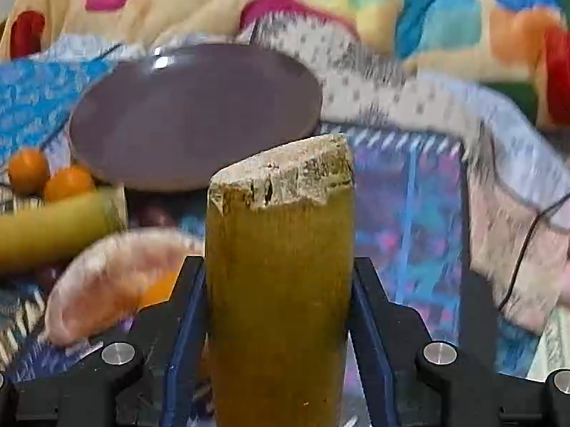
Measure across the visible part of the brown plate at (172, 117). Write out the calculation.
True size ≈ 19.0 cm
Edge pixels: (71, 147), (319, 85)
Apparent size = √((319 - 71)² + (147 - 85)²) = 256 px
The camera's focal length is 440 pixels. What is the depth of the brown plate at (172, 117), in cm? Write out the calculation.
Depth = focal length · true size / apparent size = 440 · 19.0 / 256 = 32.7 cm
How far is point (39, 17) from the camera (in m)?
0.703
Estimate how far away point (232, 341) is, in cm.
10.0
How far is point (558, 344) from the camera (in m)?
0.341
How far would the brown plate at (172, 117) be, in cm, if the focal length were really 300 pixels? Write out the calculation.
Depth = focal length · true size / apparent size = 300 · 19.0 / 256 = 22.3 cm
